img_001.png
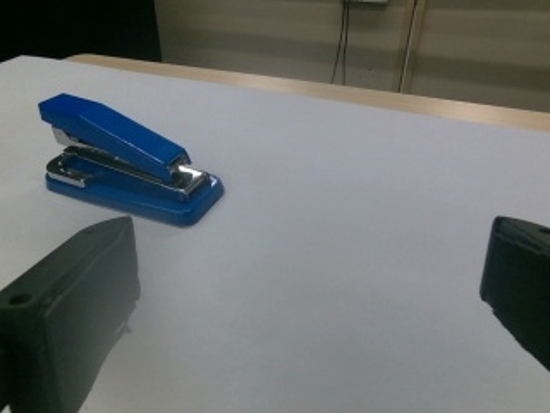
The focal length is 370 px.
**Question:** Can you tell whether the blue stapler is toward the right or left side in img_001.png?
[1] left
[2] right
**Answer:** 1

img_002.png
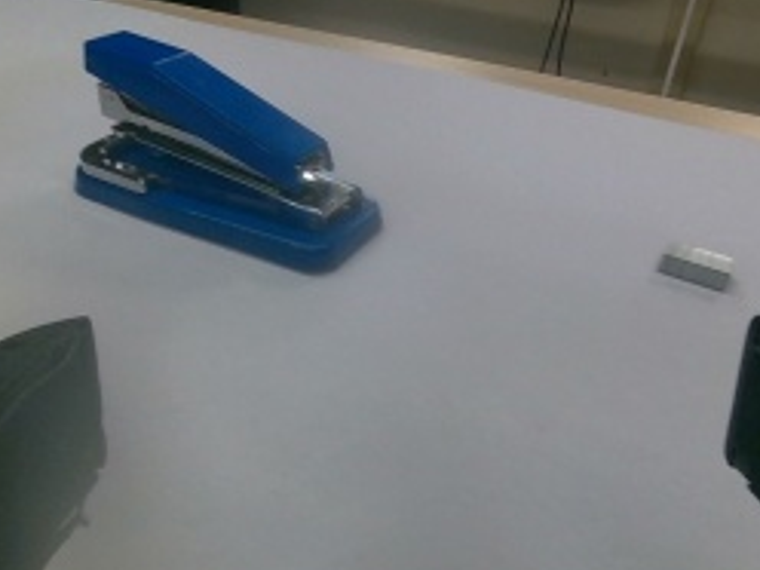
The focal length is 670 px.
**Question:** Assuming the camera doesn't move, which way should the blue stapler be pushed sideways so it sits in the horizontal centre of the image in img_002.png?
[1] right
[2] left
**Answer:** 1

